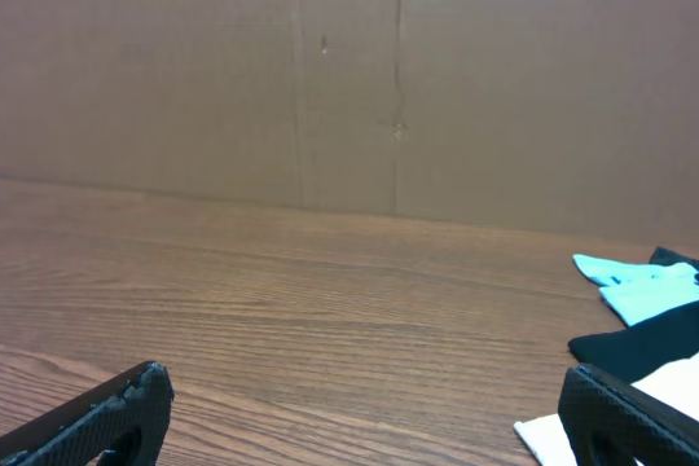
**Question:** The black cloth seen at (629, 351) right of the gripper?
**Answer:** yes

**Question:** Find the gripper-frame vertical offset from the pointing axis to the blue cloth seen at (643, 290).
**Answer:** 16.5 cm down

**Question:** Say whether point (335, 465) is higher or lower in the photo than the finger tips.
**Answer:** lower

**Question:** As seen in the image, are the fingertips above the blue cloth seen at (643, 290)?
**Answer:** no

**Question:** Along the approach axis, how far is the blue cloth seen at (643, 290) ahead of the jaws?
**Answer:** 29.9 cm

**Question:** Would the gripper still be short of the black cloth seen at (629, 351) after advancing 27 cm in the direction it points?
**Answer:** no

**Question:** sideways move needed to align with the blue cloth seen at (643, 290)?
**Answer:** 28.8 cm to the right

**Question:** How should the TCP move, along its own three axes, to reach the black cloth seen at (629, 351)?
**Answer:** 22.6 cm to the right, 17.2 cm down and 21.3 cm forward

